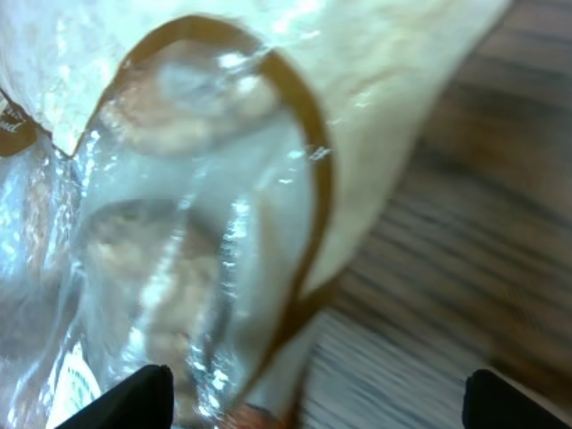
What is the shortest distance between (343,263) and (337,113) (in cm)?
3.9

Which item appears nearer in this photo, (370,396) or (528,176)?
(528,176)

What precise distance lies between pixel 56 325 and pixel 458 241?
12.4 centimetres

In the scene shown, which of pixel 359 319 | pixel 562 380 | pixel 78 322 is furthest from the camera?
pixel 78 322

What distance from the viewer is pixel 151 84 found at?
0.412 ft

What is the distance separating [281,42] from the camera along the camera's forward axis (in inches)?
4.31

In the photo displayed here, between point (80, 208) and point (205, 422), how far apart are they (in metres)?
0.07

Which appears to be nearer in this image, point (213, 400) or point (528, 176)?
point (528, 176)

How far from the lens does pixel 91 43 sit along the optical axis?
13.8 cm

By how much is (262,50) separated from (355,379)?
0.09 m

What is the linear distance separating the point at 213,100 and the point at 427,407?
9.5cm

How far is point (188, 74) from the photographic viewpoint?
0.393ft

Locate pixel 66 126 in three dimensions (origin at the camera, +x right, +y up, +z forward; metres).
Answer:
(-0.067, 0.027, 0.144)

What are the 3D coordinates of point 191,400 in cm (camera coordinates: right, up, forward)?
(-2.6, -5.1, 12.5)

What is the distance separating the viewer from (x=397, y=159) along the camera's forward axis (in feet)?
0.36

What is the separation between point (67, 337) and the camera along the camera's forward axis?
0.473ft

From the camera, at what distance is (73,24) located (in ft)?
0.46

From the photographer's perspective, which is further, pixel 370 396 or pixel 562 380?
pixel 370 396

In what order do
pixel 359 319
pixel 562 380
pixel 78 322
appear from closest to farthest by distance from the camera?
pixel 562 380, pixel 359 319, pixel 78 322

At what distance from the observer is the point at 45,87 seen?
0.15 m

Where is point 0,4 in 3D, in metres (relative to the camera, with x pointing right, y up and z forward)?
(-0.091, 0.067, 0.153)

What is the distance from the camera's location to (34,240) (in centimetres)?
15.4
